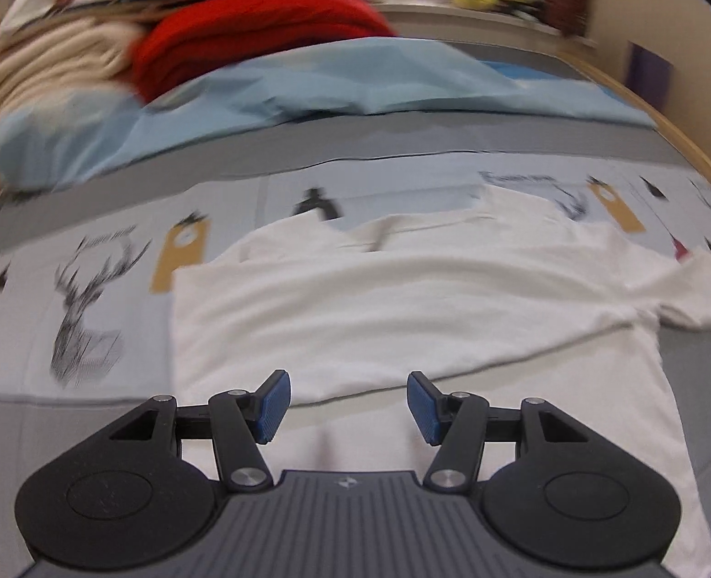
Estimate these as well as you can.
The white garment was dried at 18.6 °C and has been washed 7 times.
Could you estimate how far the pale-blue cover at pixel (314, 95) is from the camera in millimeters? 541 mm
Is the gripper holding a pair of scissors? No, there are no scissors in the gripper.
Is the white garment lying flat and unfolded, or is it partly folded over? Partly folded over
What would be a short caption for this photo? Robot gripper over a white garment
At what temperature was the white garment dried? The white garment was dried at 18.6 °C.
